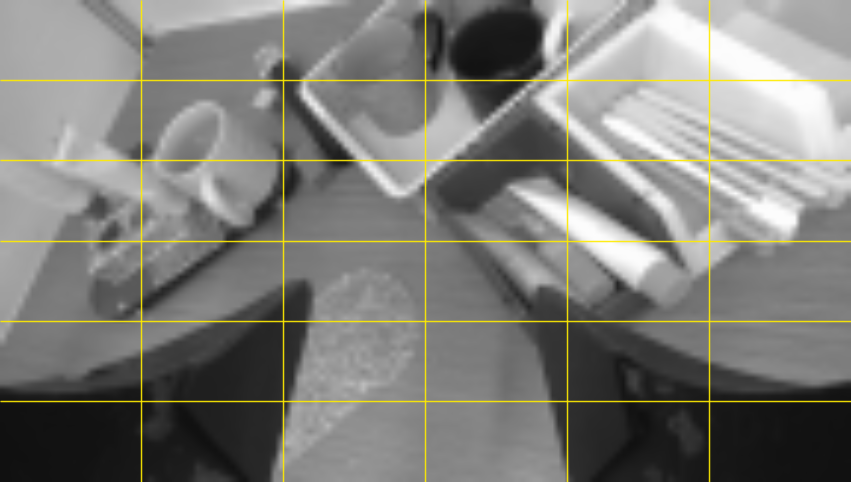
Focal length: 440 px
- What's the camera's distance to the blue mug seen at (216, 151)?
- Around 423 millimeters.
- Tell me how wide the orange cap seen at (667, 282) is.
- Looks like 29 millimeters.
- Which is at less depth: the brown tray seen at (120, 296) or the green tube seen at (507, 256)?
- The nearer one is the green tube.
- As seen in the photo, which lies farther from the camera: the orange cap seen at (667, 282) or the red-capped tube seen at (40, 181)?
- The red-capped tube is further away.
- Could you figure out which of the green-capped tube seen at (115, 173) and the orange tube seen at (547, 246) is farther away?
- The green-capped tube is deeper.
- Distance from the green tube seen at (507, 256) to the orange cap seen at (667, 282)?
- 112 millimeters or so.
